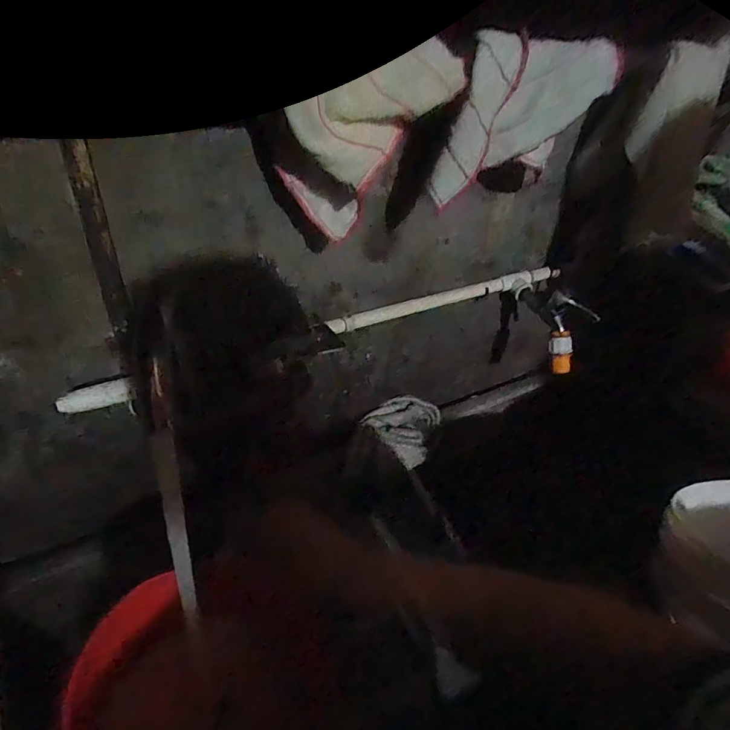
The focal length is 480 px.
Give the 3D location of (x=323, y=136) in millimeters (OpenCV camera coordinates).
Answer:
(-34, -189, 396)

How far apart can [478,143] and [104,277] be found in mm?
392

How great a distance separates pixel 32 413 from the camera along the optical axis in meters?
0.511

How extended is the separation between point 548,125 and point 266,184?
31.8 centimetres

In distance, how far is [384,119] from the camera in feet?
1.330

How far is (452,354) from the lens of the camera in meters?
0.831

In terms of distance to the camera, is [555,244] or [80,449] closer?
[80,449]

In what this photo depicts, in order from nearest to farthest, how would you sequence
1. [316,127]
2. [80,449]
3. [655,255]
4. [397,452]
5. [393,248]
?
[316,127]
[80,449]
[393,248]
[397,452]
[655,255]

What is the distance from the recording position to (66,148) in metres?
0.412

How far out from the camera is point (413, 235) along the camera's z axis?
659 millimetres

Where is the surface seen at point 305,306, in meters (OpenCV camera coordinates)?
(-0.076, -0.075, 0.611)

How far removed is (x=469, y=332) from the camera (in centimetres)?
82.5

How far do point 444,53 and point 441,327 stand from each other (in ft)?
1.387

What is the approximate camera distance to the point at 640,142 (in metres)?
0.621

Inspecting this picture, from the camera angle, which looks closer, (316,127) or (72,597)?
(316,127)

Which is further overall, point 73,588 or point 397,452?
point 397,452

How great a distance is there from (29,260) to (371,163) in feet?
1.092

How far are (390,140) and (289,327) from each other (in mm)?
210

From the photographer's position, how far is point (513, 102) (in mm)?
475

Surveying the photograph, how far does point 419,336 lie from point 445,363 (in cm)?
9.5

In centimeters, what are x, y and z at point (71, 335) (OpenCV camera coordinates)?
(-30.2, -3.1, 49.2)

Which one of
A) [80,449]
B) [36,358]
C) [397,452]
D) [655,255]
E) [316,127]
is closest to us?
[316,127]

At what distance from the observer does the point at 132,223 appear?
0.474m
